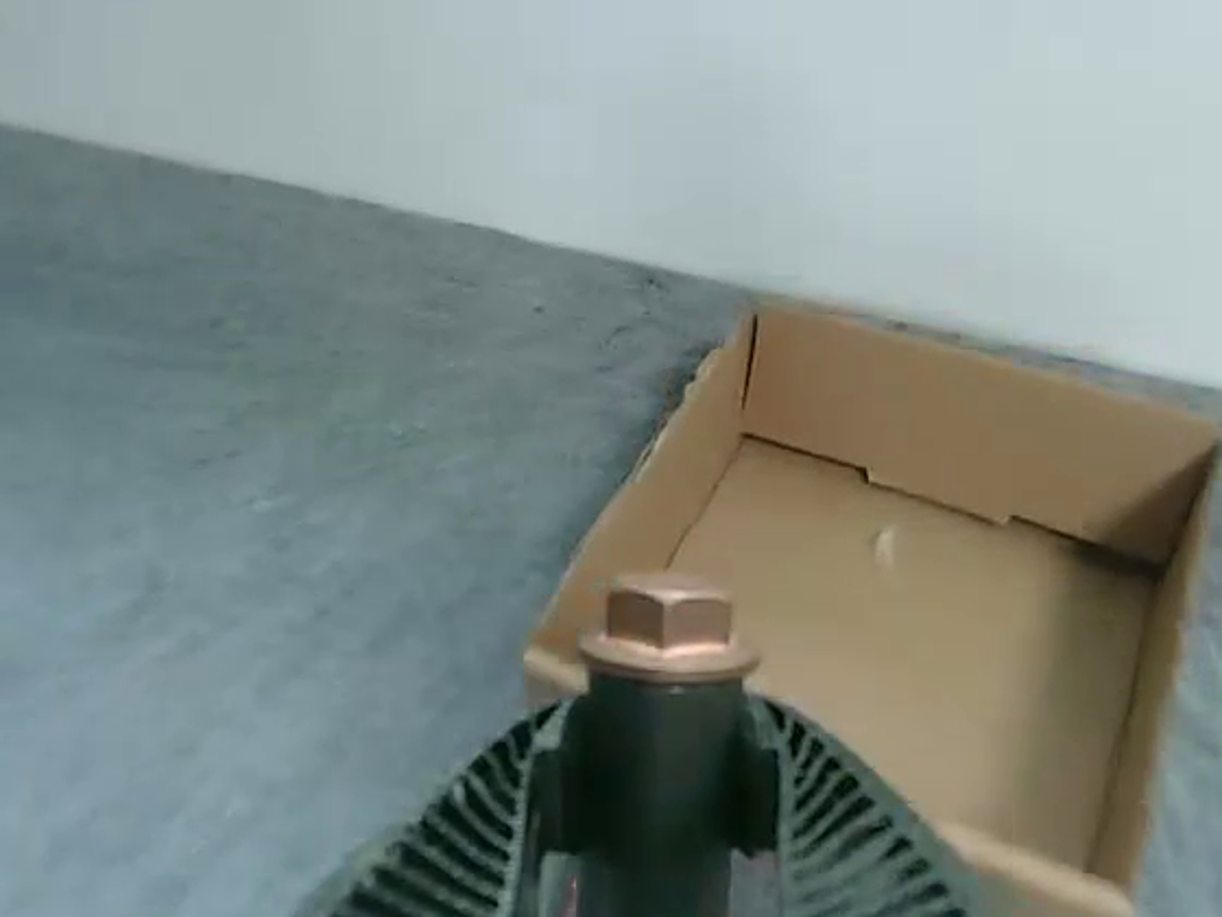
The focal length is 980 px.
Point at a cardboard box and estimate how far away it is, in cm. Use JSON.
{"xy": [952, 536], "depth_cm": 33.2}
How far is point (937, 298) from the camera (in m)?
0.395
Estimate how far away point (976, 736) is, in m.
0.287
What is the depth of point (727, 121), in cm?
37.3
